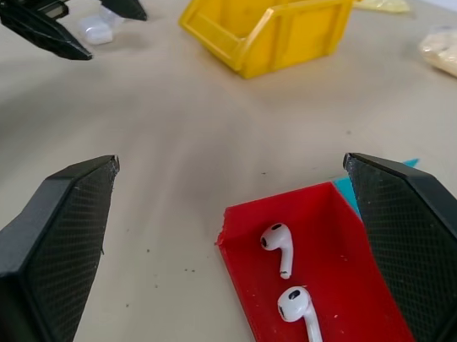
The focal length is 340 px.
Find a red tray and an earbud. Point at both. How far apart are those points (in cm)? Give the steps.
Red tray: pixel (313, 225), depth ≈ 22.7 cm
Earbud: pixel (277, 236), depth ≈ 20.8 cm
Difference across the image ≈ 2.8 cm
Depth difference = 22.7 − 20.8 = 1.9 cm
Total distance = √(difference across the image² + depth difference²) = √(2.8² + 1.9²) = 3.4 cm
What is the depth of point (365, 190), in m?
0.093
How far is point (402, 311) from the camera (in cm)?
7.4
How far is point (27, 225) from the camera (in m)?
0.062
